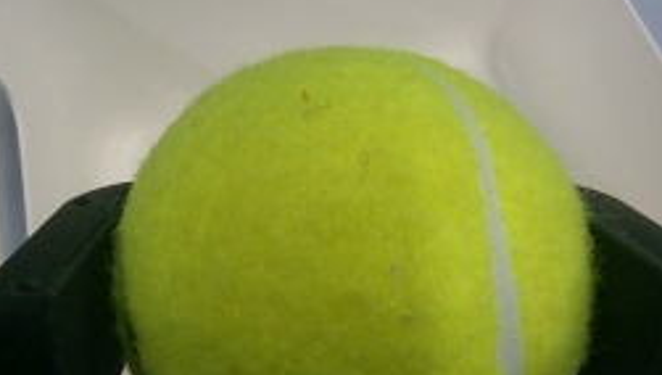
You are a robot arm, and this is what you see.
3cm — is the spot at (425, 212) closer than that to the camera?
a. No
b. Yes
a
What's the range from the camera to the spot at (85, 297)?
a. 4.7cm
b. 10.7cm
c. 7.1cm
c
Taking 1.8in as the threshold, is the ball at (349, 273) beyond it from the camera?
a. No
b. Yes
b
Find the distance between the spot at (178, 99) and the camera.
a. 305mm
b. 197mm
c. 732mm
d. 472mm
a
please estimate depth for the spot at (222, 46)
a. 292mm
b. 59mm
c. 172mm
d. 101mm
a
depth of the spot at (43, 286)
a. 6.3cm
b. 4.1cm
a
